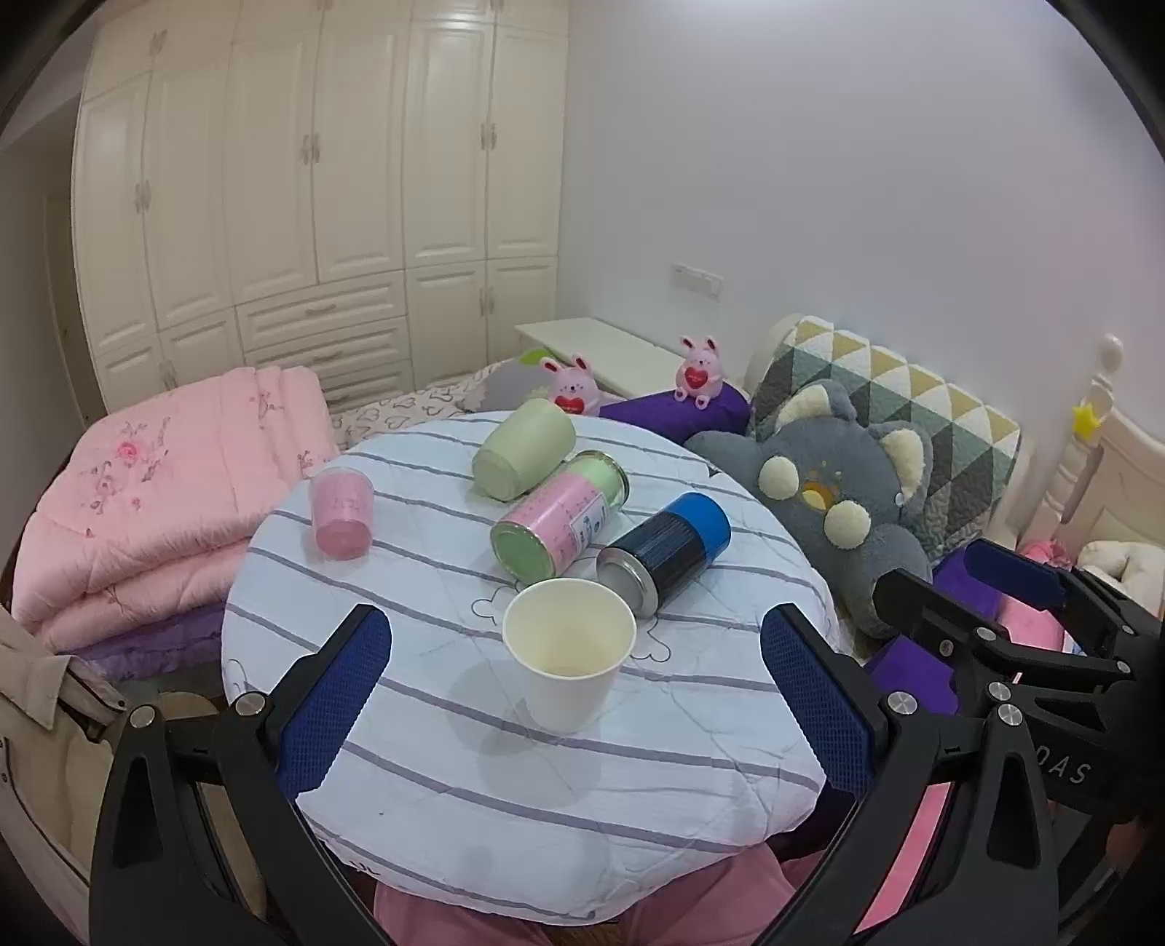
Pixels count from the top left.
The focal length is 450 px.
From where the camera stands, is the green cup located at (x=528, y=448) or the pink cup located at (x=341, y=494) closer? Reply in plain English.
The nearer to the camera, of the green cup located at (x=528, y=448) and the pink cup located at (x=341, y=494), is the pink cup.
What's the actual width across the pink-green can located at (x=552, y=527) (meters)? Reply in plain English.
Measured across, the pink-green can located at (x=552, y=527) comes to 0.064 m.
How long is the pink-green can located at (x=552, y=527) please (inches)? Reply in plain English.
In the real world, the longest dimension of the pink-green can located at (x=552, y=527) is about 5.6 in.
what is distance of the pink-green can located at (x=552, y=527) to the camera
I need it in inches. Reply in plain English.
Relative to the camera, the pink-green can located at (x=552, y=527) sits at a depth of 13.9 in.
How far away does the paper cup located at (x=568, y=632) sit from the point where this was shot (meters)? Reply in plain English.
Along the camera's viewing axis, the paper cup located at (x=568, y=632) is 0.277 m out.
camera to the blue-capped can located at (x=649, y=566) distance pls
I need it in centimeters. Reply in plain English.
The blue-capped can located at (x=649, y=566) is at a depth of 32.1 cm.
